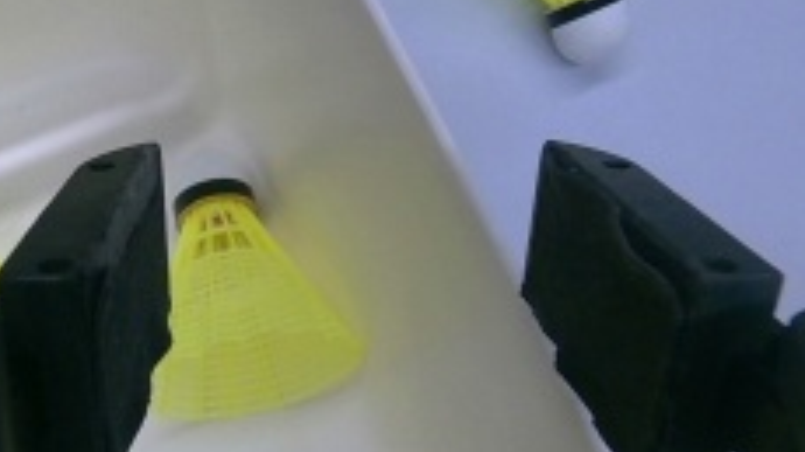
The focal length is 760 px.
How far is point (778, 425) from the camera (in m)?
0.073
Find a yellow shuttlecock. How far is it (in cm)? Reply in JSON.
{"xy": [264, 352], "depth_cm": 21.8}
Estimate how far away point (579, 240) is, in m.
0.096
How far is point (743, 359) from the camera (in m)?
0.077
